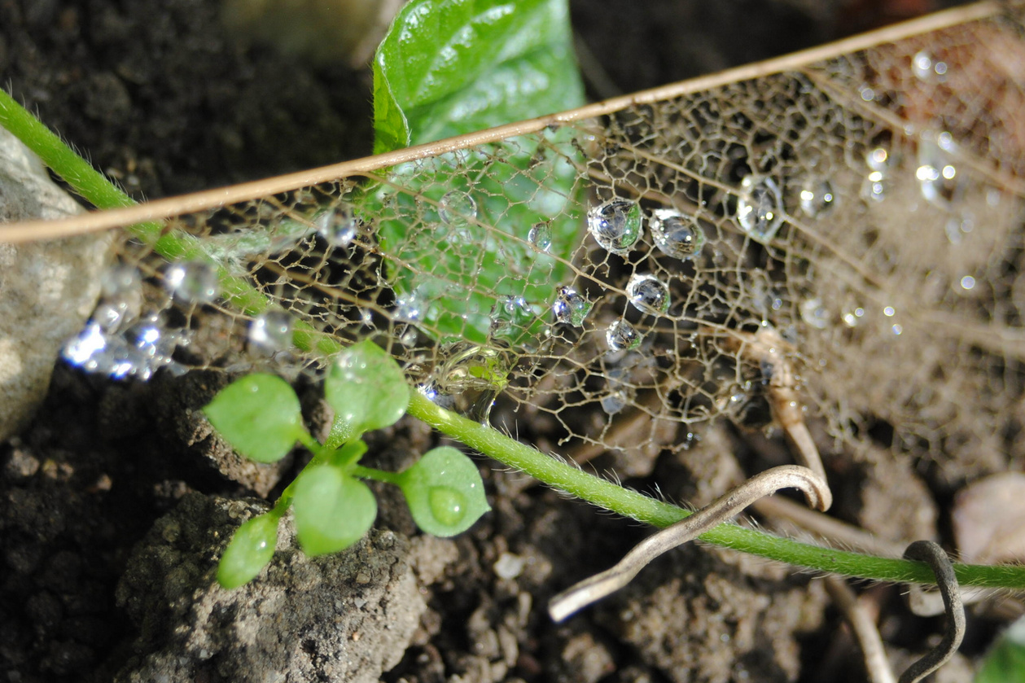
1. Out of the round green leaflet at pixel x=258, y=418 and the pointed green leaf at pixel x=477, y=57, which one is the farther away?
I'd go with the pointed green leaf.
2. Can you tell if the curled dry stem at pixel x=689, y=534 is more than 7 inches away from the camera? (yes/no)
No
3. What distance separates the small seedling from the camera?
The depth is 2.8 inches.
4. the camera and the surface at x=98, y=599 less than 7 inches apart? (yes/no)
Yes
